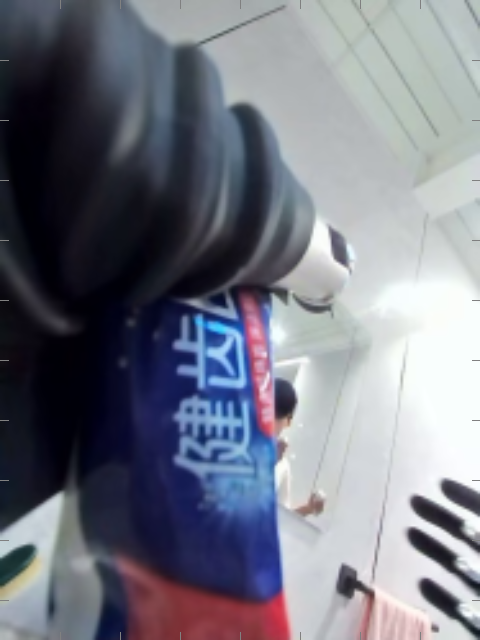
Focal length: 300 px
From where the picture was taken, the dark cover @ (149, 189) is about 2.7in away.
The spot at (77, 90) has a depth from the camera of 2.2in.
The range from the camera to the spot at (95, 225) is 2.6in.
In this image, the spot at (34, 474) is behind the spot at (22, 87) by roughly 0.9in.
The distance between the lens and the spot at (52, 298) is 2.8in.
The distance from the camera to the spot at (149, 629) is 2.8in.
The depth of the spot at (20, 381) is 2.9in.
